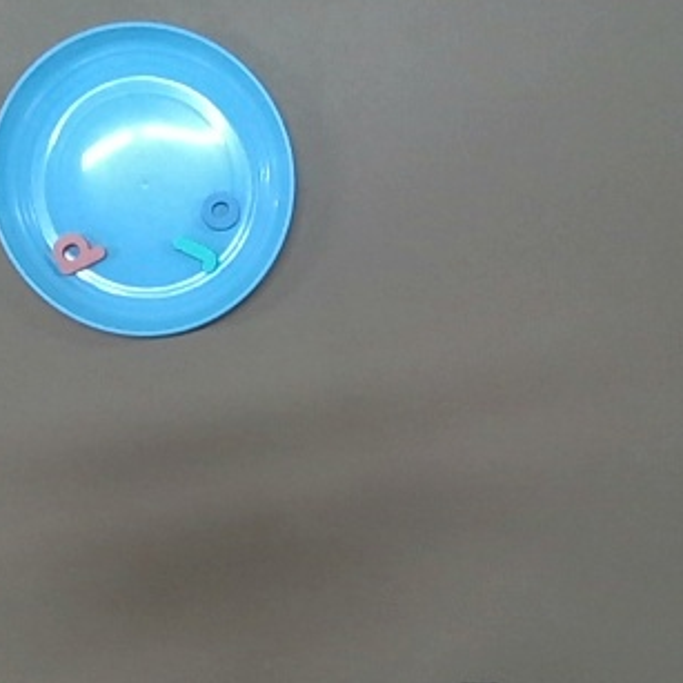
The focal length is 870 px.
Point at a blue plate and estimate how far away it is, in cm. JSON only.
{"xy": [127, 112], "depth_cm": 56.2}
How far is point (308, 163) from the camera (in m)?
0.58
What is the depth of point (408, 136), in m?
0.57
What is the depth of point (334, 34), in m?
0.56
